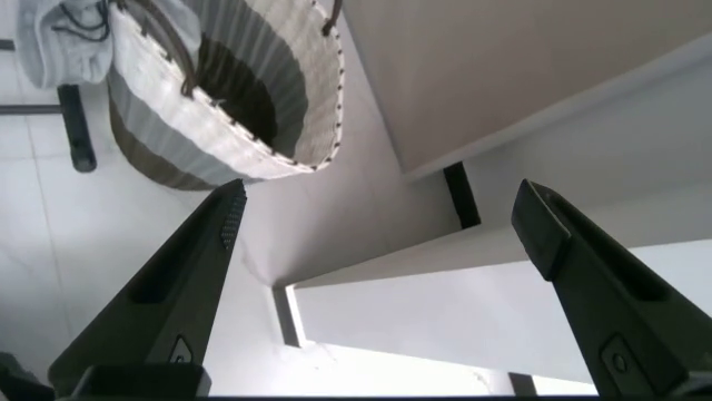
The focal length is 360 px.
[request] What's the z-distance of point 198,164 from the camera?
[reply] 67.1 centimetres
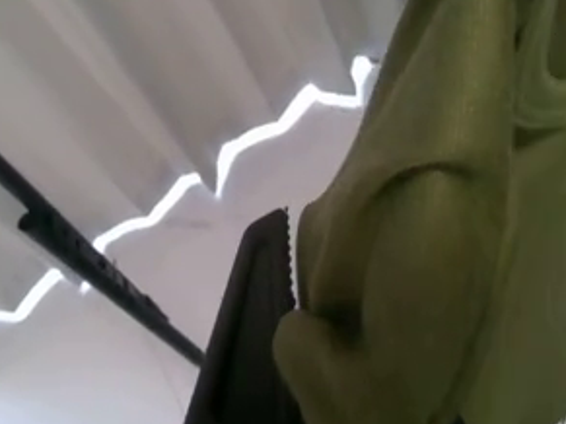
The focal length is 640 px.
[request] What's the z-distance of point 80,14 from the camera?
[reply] 121.6 centimetres
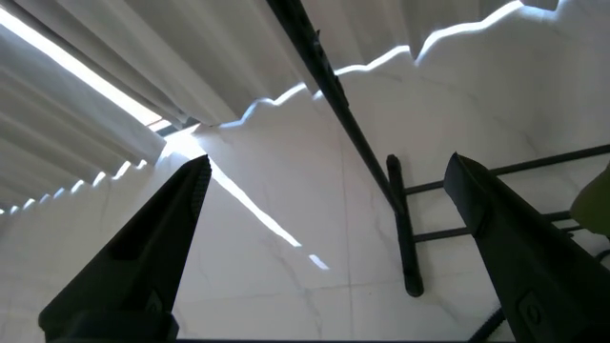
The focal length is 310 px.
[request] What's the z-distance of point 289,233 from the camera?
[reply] 101.6 centimetres
